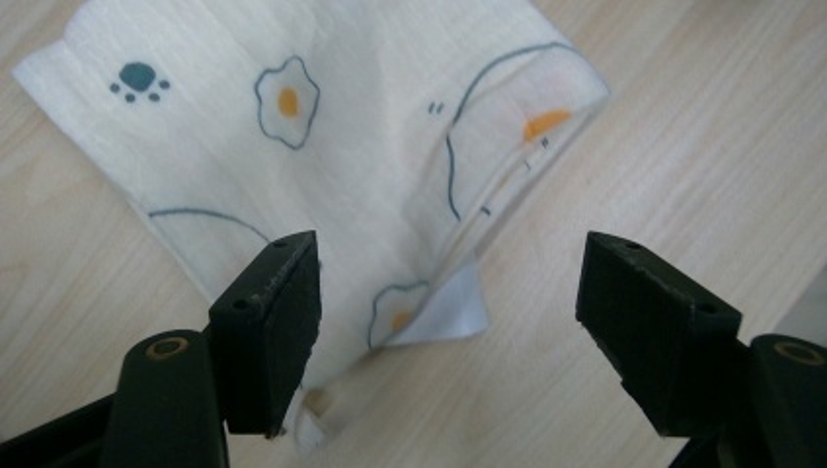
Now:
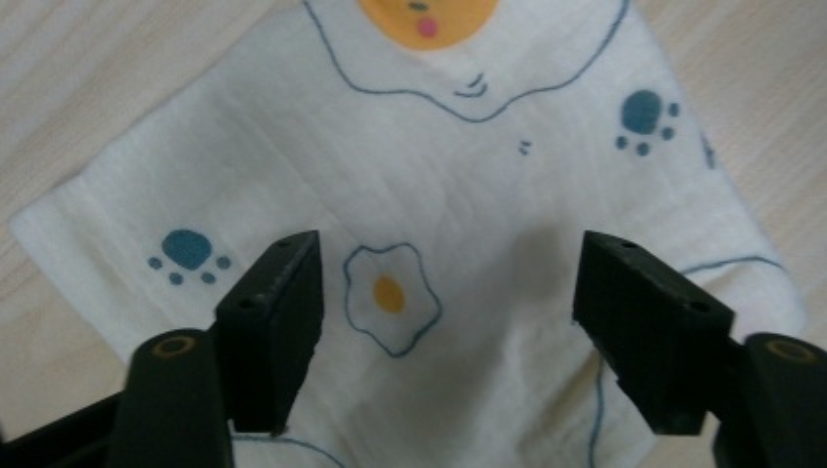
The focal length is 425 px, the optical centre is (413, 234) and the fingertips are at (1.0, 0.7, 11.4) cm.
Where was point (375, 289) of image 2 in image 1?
[279, 101]
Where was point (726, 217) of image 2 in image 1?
[525, 18]
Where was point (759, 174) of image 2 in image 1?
out of view
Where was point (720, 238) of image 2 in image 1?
[522, 32]
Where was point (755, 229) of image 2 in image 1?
[550, 24]
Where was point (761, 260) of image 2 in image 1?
[559, 45]
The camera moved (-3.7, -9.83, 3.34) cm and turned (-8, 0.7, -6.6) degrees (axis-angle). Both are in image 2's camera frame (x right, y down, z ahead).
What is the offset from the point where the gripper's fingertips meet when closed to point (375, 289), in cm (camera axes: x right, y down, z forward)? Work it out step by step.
Match in image 1: (279, 101)
Lens distortion: small
Without the rotation = (279, 101) rotated by (8, -0.7, 6.6) degrees = (286, 16)
Shift in y = 16 − 289 = -273 px
Pixels from centre = 16 − 234 = -218 px
Depth = (focal length × move down − pixels from centre × move ahead) / shift = (425 × (-9.83) − (-218) × 3.34) / (-273) = (-4177.75 − (-728.12)) / (-273) = -3449.63 / (-273) = 12.6 cm
Right of the camera = (x − centre x) × depth / focal length = (375 − 413) × 12.6 / 425 = -1.1 cm
Down from the camera = (y − centre y) × depth / focal length = (289 − 234) × 12.6 / 425 = 1.6 cm
Offset = (right, down, depth) − fingertips = (-1.1, 1.6, 12.6) − (1.0, 0.7, 11.4) = (-2.1, 0.9, 1.2) cm
Between the fingers? maybe
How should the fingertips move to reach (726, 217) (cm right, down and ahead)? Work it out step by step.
Match in image 1: (525, 18)
Lens distortion: small
Without the rotation = (525, 18) rotated by (8, -0.7, 6.6) degrees = (558, -46)
Shift in y = -46 − 217 = -263 px
Pixels from centre = -46 − 234 = -280 px
Depth = (focal length × move down − pixels from centre × move ahead) / shift = (425 × (-9.83) − (-280) × 3.34) / (-263) = (-4177.75 − (-935.2)) / (-263) = -3242.55 / (-263) = 12.3 cm
Right of the camera = (x − centre x) × depth / focal length = (726 − 413) × 12.3 / 425 = 9.1 cm
Down from the camera = (y − centre y) × depth / focal length = (217 − 234) × 12.3 / 425 = -0.5 cm
Offset = (right, down, depth) − fingertips = (9.1, -0.5, 12.3) − (1.0, 0.7, 11.4) = (8.1, -1.2, 0.9) cm
Between the fingers? no
